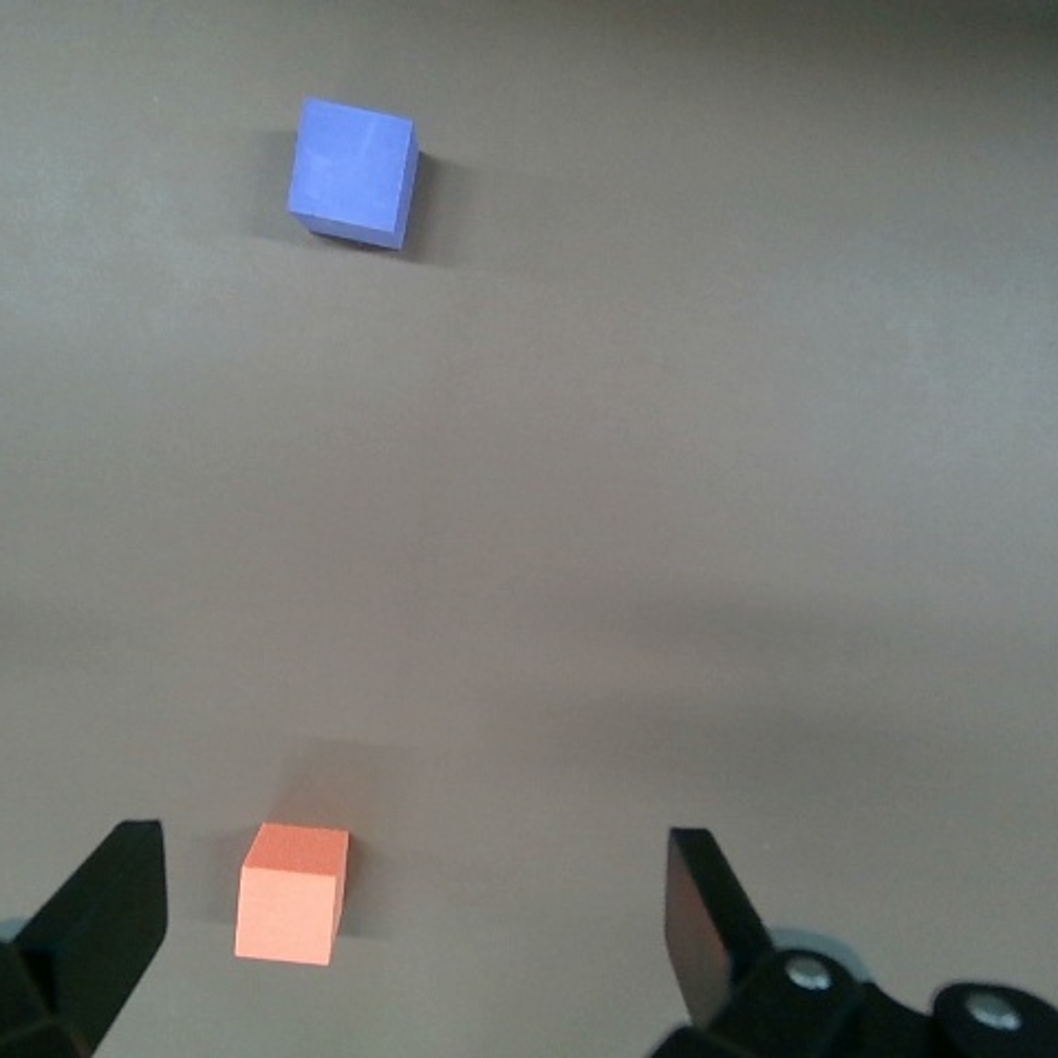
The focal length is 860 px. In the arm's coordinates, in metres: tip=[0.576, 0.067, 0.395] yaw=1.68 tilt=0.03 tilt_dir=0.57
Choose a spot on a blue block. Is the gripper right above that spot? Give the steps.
Blue block: at (353, 166)
Where the gripper would land: (448, 537)
Offset right in the image ≈ -0.046 m
Offset up in the image ≈ 0.213 m
Image right, in the arm's axes = (cos(yaw), sin(yaw)) = (cos(1.68), sin(1.68)) = (-0.109, 0.994)
Image up, in the arm's axes = (-sin(yaw), cos(yaw)) = (-0.994, -0.109)
Move = offset right * image right + offset up * image up = -0.046 * (-0.109, 0.994) + 0.213 * (-0.994, -0.109) = (-0.207, -0.069) m
Goal = tip + move = (0.576, 0.067) + (-0.207, -0.069) = (0.369, -0.002) m
Distance to move = sqrt((-0.207)^2 + (-0.069)^2) = 0.218 m
Lined up (within 0.02 m)? 0.218 >= 0.02, so no
